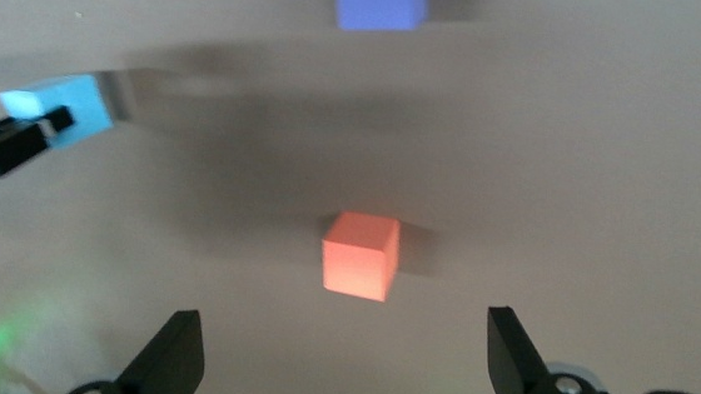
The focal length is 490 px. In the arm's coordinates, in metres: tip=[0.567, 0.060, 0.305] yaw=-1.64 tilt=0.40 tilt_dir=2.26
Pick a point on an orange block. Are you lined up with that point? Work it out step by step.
Orange block: at (362, 244)
Going straight down, the gripper lands at: (461, 84)
Offset right in the image ≈ -0.081 m
Offset up in the image ≈ -0.152 m
Image right, in the arm's axes = (cos(yaw), sin(yaw)) = (cos(-1.64), sin(-1.64)) = (-0.069, -0.998)
Image up, in the arm's axes = (-sin(yaw), cos(yaw)) = (0.998, -0.069)
Move = offset right · image right + offset up · image up = -0.081 · (-0.069, -0.998) + (-0.152) · (0.998, -0.069) = (-0.146, 0.091) m
Goal = tip + move = (0.567, 0.060) + (-0.146, 0.091) = (0.421, 0.151) m
Length of the move = √((-0.146)² + 0.091²) = 0.172 m
Lined up (within 0.02 m)? 0.172 ≥ 0.02, so no
